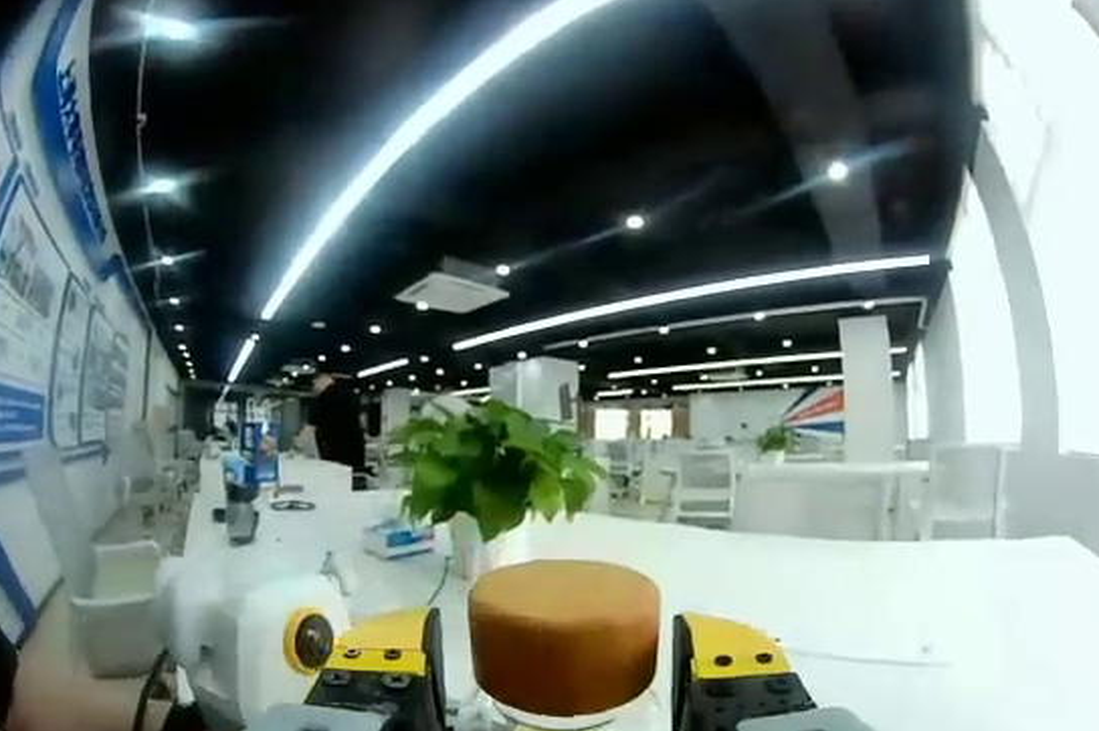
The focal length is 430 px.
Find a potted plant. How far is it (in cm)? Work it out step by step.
Position in the image: (491, 467)
Opposite edges: (413, 517), (551, 430)
Size in pixels = √((551 − 413)² + (517 − 430)²) = 163 px
Real size ≈ 26.1 cm
Depth = focal length × real size / size in pixels = 430 × 26.1 / 163 = 68.9 cm
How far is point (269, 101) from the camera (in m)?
1.564
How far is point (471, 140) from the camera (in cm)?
230.1
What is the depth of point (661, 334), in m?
4.976
